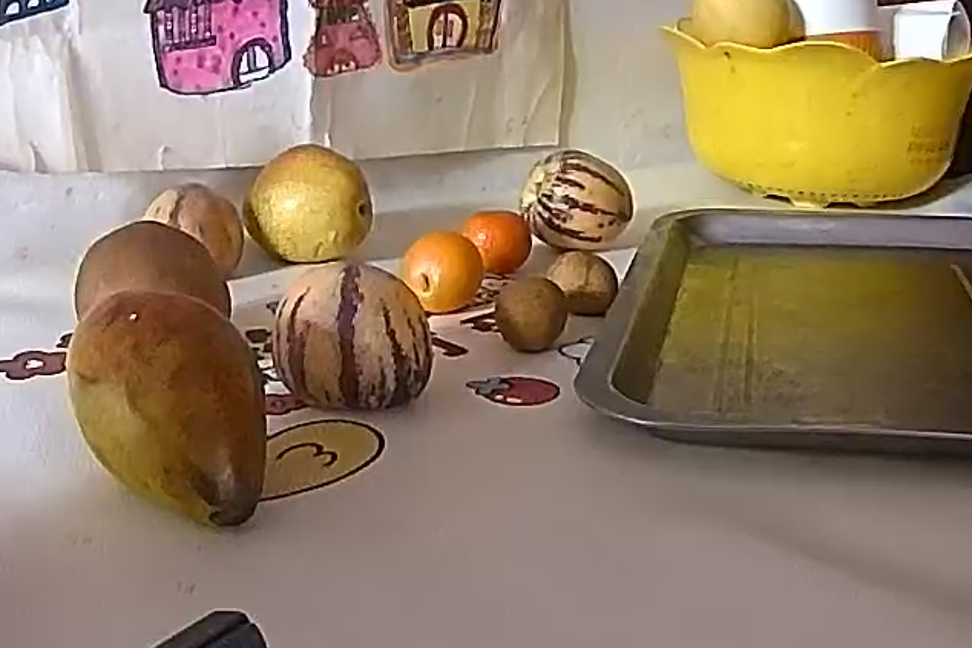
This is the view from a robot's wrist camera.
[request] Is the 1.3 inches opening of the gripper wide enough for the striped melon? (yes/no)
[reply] no
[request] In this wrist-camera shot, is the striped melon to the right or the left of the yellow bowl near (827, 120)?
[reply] left
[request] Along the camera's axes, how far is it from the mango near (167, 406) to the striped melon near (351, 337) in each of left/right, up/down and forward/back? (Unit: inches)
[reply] 1.1 inches to the right / 0.7 inches up / 3.0 inches forward
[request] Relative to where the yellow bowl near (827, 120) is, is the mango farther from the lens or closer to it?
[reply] closer
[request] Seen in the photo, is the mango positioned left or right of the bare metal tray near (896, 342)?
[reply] left
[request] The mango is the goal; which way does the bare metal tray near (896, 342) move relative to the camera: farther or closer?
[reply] closer
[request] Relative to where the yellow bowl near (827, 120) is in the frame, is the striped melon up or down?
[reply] down
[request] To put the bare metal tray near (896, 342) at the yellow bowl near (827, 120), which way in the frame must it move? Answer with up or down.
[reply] up
